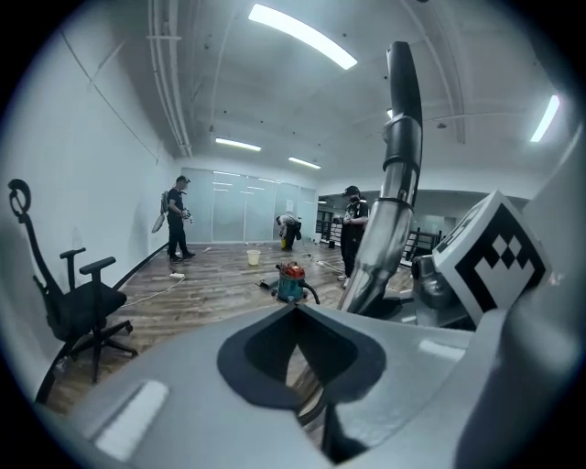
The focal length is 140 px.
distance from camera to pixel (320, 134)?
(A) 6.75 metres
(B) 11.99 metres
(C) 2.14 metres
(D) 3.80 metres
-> (D)
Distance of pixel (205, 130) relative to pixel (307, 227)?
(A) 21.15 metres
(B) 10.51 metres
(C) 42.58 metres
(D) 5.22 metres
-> (D)
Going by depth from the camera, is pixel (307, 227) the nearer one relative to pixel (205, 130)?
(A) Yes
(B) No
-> (B)
